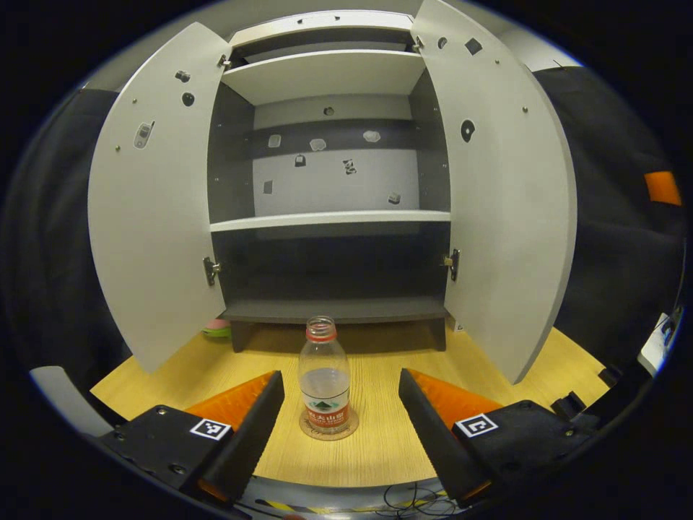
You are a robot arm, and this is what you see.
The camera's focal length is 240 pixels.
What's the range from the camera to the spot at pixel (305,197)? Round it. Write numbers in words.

Sixty-four centimetres

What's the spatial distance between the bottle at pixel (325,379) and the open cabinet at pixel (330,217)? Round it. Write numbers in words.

Twenty-eight centimetres

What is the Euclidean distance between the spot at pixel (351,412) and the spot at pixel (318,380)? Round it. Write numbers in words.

Sixteen centimetres

